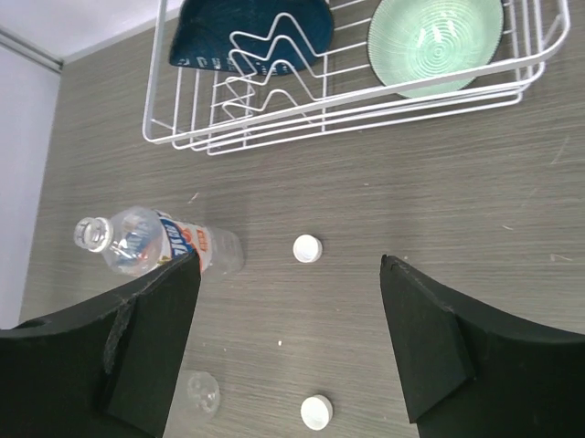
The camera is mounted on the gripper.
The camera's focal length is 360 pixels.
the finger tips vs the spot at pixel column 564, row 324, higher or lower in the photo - higher
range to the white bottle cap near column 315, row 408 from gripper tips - 28 centimetres
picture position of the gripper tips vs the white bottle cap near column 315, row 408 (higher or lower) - higher
